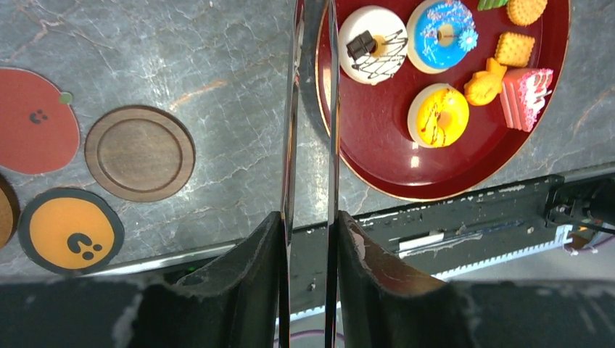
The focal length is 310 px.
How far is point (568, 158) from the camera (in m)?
0.46
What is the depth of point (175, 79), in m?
0.27
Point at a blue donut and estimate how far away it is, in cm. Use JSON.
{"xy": [442, 57], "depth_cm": 30.3}
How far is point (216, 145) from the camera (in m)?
0.30
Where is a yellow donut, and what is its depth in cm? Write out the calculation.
Location: (439, 112)
Endpoints: (438, 83), (438, 147)
Size in the image = 147 - 83 = 64 px
Real size ≈ 6.7 cm
Distance from the camera = focal length × real size / size in the image = 310 × 6.7 / 64 = 32.5 cm
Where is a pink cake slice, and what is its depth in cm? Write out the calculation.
Location: (526, 83)
Endpoints: (521, 130), (528, 68)
Size in the image = √((528 - 521)² + (130 - 68)²) = 62 px
Real size ≈ 7.3 cm
Distance from the camera = focal length × real size / size in the image = 310 × 7.3 / 62 = 36.5 cm
